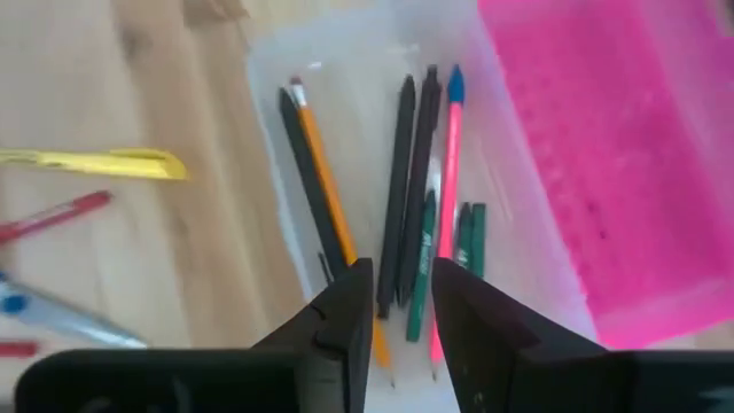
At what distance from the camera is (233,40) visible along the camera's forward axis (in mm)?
242

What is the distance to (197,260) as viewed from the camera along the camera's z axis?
0.22m

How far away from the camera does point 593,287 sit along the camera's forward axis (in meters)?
0.22

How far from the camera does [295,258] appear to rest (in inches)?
8.81

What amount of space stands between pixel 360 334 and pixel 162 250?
19.2 cm

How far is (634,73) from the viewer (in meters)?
0.24

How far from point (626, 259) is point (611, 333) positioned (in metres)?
0.04

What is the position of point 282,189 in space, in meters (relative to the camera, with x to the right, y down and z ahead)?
(-0.052, -0.012, 0.229)

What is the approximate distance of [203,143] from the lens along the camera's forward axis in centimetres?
23.3

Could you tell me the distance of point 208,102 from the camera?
0.776 ft

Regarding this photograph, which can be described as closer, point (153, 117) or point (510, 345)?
point (510, 345)

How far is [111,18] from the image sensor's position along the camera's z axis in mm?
243

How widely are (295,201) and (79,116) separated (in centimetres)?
14.8

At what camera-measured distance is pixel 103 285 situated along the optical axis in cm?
22.0

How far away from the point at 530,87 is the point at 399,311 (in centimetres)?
16.2

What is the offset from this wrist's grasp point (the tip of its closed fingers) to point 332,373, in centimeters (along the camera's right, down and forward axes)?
(-1.5, 0.3, -6.0)

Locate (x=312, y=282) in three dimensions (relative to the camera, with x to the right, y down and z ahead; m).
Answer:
(-0.032, 0.044, 0.222)

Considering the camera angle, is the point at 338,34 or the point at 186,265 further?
the point at 338,34

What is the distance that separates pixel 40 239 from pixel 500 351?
0.891 ft

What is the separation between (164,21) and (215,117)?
0.250ft

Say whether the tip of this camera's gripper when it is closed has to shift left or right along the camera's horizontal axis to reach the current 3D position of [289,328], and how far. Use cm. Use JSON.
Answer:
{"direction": "left", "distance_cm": 2.4}

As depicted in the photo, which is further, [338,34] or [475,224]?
[338,34]

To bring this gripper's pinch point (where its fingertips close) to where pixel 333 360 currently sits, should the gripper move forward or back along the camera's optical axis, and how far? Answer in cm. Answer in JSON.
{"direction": "back", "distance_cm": 5.8}

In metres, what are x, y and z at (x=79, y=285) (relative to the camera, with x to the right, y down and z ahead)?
(-0.171, 0.045, 0.220)

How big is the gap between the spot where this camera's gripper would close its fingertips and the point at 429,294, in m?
0.12
